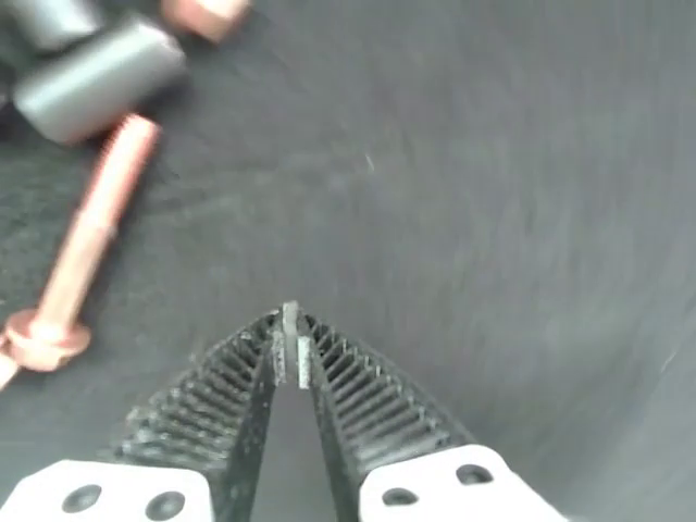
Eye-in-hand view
**Question:** How do the spot at pixel (172, 132) and the spot at pixel (29, 396) compare, which is closer to the camera?
A) the spot at pixel (172, 132)
B) the spot at pixel (29, 396)
**Answer:** A

**Question:** Find the distance between the copper bolt seen at (82, 256) and the camera.
A) 14cm
B) 28cm
**Answer:** A

**Question:** Estimate depth: the spot at pixel (343, 153).
A) 3cm
B) 14cm
C) 6cm
D) 29cm
**Answer:** B

**Question:** Find the real distance, not the image one, between the copper bolt seen at (82, 256) and the spot at pixel (29, 396).
A) 5cm
B) 10cm
C) 3cm
**Answer:** A

**Question:** What's the depth of the spot at pixel (30, 255) in this frame?
A) 30cm
B) 7cm
C) 14cm
**Answer:** C

**Question:** What's the camera's distance to the spot at pixel (342, 258)?
A) 25cm
B) 43cm
C) 15cm
**Answer:** C

